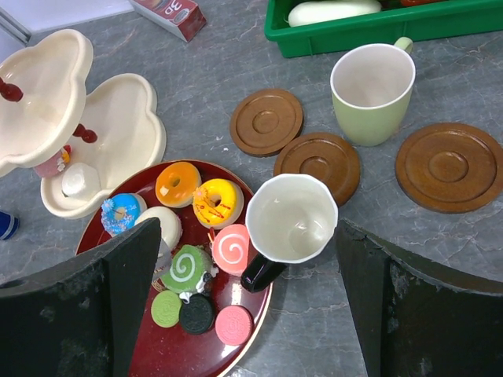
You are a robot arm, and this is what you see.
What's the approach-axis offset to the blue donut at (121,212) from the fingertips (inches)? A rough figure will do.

Only counting the approach direction, the blue donut at (121,212) is forward of the fingertip plane by 7 in.

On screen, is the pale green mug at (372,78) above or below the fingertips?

The pale green mug at (372,78) appears above the fingertips in the photo.

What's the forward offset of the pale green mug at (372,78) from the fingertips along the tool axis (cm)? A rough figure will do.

To be level with the pale green mug at (372,78), the gripper must still advance 24 cm.

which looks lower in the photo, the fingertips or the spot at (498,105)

The fingertips are lower in the photo.

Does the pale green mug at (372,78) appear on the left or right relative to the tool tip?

From the hand's current position, the pale green mug at (372,78) is to the right.

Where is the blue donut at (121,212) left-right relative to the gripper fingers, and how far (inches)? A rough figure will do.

The horizontal offset in the image from the tool tip to the blue donut at (121,212) is 7 in left.

